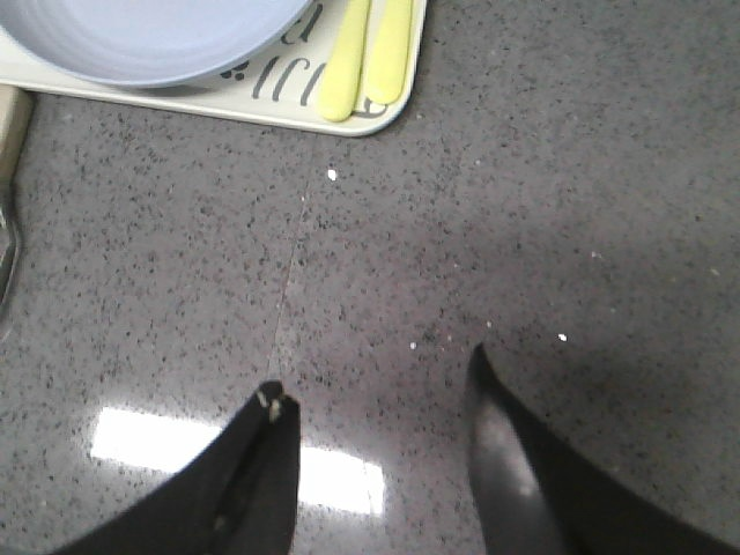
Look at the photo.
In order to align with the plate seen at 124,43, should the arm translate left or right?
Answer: left
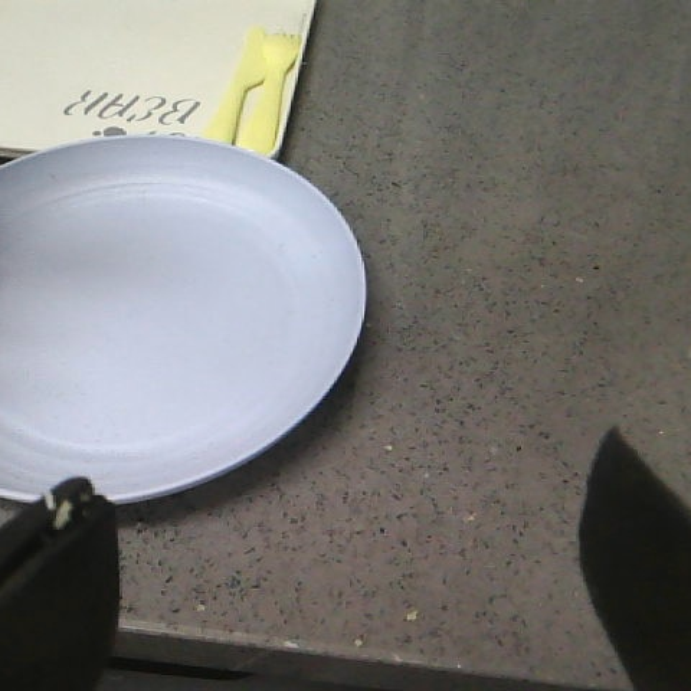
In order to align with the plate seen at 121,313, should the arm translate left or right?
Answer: left
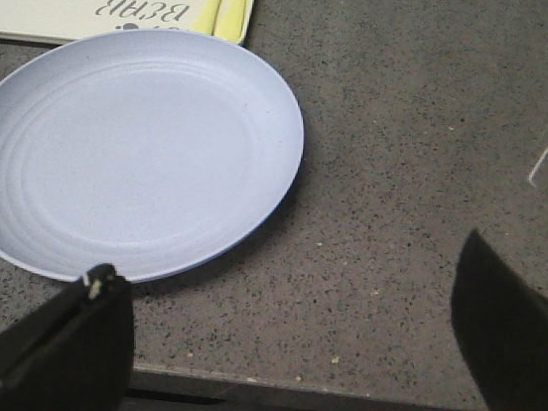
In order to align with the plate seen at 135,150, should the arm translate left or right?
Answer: left
